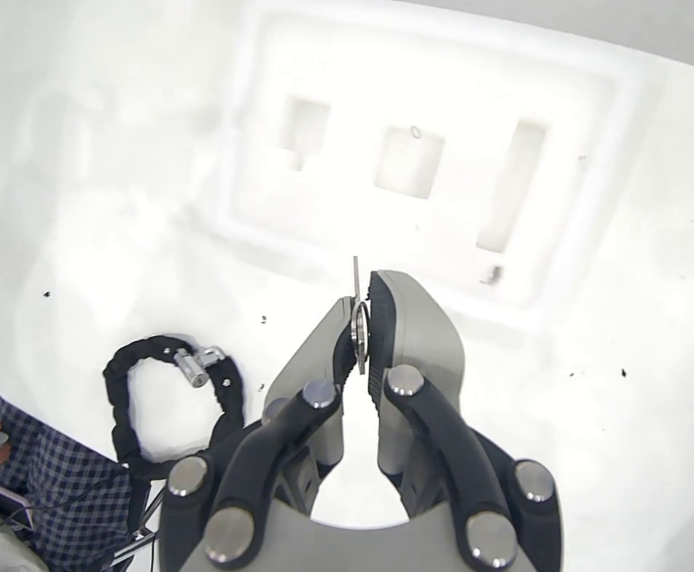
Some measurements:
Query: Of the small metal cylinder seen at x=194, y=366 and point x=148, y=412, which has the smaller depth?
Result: the small metal cylinder seen at x=194, y=366
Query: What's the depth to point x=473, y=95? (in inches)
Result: about 9.9 inches
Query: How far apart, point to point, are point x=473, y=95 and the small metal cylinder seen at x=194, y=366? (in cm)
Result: about 36.3 centimeters
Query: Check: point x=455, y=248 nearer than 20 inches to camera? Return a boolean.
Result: true
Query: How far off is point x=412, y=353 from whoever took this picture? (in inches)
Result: about 3.6 inches
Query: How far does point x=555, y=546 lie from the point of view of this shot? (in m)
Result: about 0.057 meters
